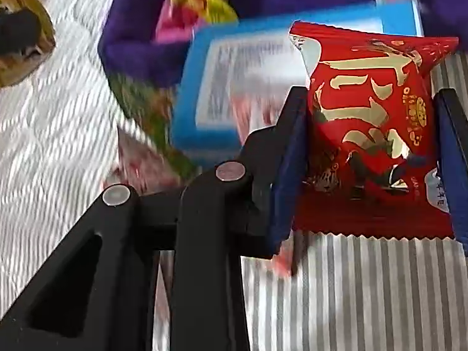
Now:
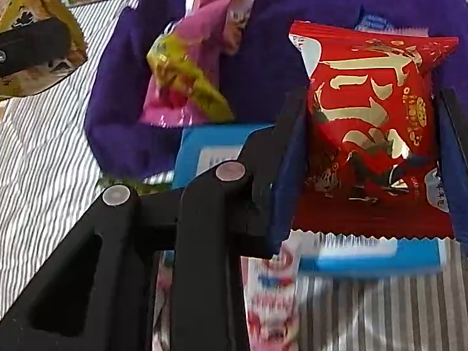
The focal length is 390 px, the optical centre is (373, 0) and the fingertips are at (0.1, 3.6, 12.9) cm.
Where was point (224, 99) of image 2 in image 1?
[233, 11]
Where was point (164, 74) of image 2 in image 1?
out of view
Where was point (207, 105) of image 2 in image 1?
[217, 17]
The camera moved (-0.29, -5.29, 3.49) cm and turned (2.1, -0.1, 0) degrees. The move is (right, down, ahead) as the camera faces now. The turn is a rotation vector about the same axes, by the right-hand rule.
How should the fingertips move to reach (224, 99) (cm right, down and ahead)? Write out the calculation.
In image 1: (233, 11)
Lens distortion: too large to triangulate
Estimated depth ~ 26.9 cm
Right of the camera ~ -11.1 cm
Down from the camera ~ 7.4 cm
Offset = (right, down, depth) - fingertips = (-11.1, 7.4, 26.9) - (0.1, 3.6, 12.9) = (-11.2, 3.8, 14.0) cm
Is that point where the fingertips would close? no
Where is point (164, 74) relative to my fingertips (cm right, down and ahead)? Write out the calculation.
In image 1: out of view, so can't triangulate
Estimated depth ~ 26.7 cm
Right of the camera ~ -16.2 cm
Down from the camera ~ 5.8 cm
Offset = (right, down, depth) - fingertips = (-16.2, 5.8, 26.7) - (0.1, 3.6, 12.9) = (-16.3, 2.2, 13.8) cm
Is that point where the fingertips would close? no
